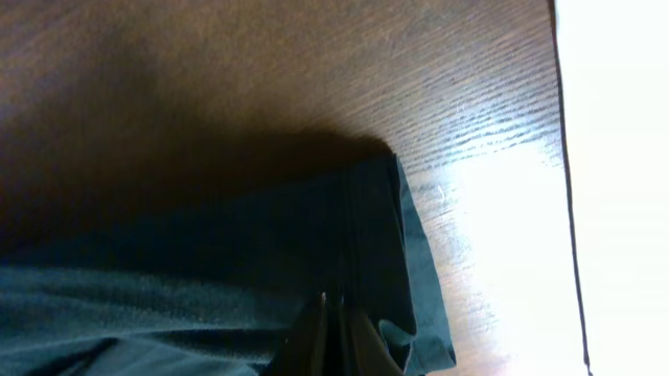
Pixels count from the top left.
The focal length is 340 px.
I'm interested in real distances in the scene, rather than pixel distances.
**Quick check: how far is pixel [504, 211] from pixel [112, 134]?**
24.4cm

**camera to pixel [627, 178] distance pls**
21.5cm

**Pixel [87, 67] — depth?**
17.1cm

